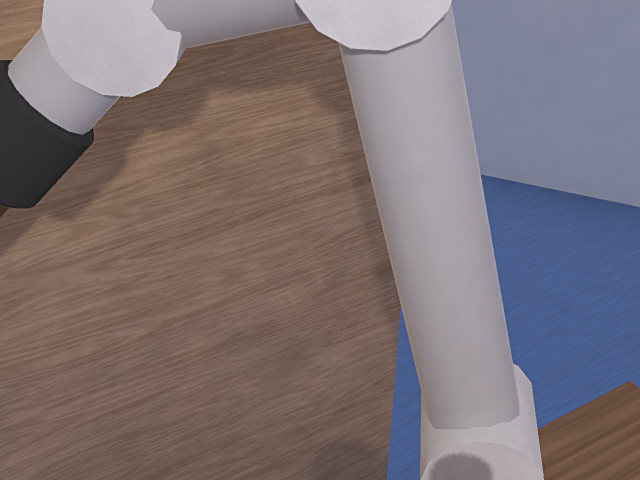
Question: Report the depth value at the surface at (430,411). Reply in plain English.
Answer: I'd say 553 millimetres.

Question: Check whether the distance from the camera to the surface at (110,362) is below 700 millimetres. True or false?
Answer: False

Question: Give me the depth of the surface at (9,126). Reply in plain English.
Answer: Maybe 500 millimetres.

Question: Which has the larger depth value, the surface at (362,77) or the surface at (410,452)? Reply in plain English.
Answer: The surface at (410,452) lies farther out.

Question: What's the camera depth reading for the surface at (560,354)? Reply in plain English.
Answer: Maybe 2084 millimetres.

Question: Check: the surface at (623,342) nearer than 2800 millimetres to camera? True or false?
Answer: True

